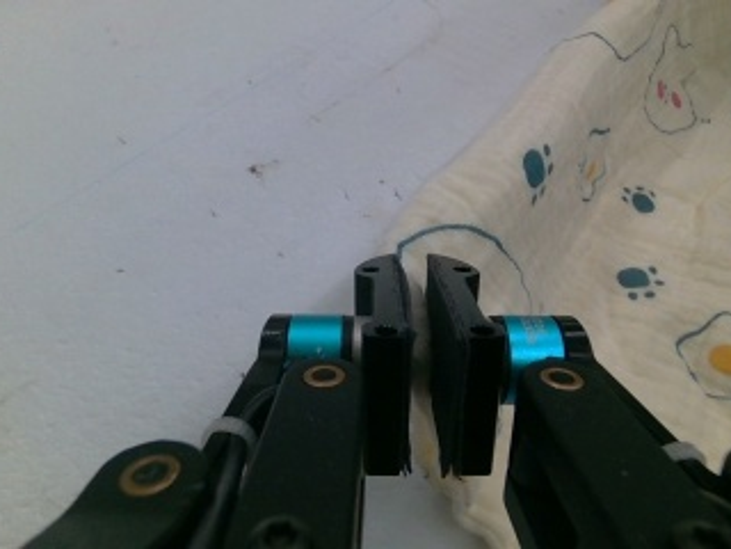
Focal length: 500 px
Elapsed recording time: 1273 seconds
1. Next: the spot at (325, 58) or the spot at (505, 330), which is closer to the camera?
The spot at (505, 330) is nearer.
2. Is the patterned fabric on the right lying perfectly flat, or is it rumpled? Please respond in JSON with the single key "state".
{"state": "rumpled"}
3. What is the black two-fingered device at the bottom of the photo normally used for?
Gripping and holding objects
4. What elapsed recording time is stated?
1273 seconds
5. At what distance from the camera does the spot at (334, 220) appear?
Around 7.5 inches.
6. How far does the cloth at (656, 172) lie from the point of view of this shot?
Depth: 8.6 inches.
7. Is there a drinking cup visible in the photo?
No, there is no drinking cup visible in the photo.
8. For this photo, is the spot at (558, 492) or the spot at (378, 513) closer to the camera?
The spot at (558, 492) is in front.
